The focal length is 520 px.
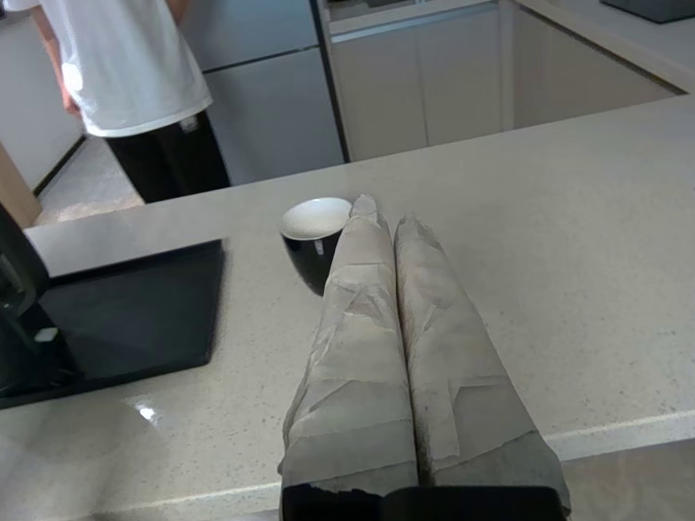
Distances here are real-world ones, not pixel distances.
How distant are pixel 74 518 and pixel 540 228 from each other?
60.5 cm

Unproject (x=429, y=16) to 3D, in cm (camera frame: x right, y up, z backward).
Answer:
(30.3, 90.6, -192.1)

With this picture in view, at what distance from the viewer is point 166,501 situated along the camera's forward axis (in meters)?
0.453

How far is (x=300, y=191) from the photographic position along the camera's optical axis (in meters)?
0.875

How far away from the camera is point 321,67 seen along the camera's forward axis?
6.254ft

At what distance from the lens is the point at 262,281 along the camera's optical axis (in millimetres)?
686

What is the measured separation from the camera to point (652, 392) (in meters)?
0.451

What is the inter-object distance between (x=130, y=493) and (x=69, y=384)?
18.4 cm

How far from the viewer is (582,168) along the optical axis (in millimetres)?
765

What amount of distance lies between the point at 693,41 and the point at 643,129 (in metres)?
0.455

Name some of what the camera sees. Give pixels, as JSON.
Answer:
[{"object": "cup", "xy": [312, 238]}]

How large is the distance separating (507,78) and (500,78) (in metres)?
0.027

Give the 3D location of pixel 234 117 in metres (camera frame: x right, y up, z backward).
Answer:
(-0.437, 0.551, -1.996)

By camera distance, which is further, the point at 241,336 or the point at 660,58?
the point at 660,58

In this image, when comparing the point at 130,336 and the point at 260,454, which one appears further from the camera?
the point at 130,336

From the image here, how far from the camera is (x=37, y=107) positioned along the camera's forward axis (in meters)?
3.515

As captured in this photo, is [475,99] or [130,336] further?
[475,99]

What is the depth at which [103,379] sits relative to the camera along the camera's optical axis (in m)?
0.572
